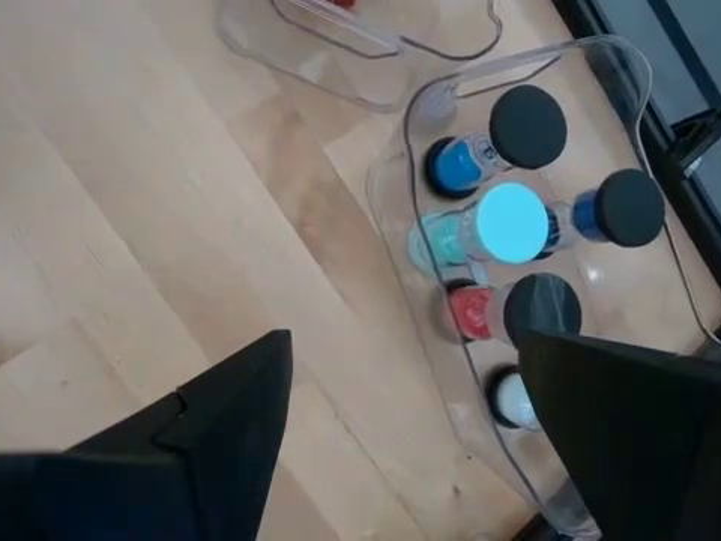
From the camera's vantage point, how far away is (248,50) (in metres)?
0.33

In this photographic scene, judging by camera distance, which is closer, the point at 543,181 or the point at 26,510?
the point at 26,510

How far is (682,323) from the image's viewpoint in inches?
16.44

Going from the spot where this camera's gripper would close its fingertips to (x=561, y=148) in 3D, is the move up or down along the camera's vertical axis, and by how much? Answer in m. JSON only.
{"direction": "up", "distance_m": 0.087}

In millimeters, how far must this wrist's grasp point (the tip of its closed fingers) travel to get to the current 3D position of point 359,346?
231

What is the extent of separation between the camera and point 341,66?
34.7 cm

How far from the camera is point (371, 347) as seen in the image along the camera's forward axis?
33.9 cm

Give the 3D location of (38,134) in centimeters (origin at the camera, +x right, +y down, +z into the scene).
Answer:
(-19.2, -8.1, 29.1)

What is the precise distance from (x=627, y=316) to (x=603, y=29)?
23.5 centimetres

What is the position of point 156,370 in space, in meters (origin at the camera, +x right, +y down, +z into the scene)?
(-0.125, 0.061, 0.301)

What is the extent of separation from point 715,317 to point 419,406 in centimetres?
29.0

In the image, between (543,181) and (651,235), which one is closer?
(651,235)

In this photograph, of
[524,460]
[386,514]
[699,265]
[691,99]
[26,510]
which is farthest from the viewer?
[691,99]

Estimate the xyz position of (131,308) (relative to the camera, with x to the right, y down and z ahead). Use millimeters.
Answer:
(-140, 23, 299)

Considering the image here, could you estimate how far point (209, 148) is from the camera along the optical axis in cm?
31.8

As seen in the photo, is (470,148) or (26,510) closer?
(26,510)

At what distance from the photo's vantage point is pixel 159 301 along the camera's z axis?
11.97 inches

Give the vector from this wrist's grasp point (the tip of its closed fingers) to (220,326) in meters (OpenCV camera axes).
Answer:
(-0.101, 0.018, 0.204)

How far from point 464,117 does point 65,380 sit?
0.32 m

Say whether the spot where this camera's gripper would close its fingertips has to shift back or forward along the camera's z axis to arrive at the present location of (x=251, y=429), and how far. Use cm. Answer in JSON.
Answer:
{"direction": "back", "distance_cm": 3.0}

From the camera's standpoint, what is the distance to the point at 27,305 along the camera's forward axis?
0.28 meters

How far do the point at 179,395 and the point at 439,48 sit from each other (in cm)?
36.0

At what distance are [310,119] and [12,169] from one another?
0.598 feet

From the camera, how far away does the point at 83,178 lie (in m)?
0.30

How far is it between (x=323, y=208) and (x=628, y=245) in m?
0.19

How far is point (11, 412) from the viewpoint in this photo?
0.28m

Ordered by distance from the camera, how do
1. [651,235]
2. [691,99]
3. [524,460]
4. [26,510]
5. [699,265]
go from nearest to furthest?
1. [26,510]
2. [651,235]
3. [524,460]
4. [699,265]
5. [691,99]
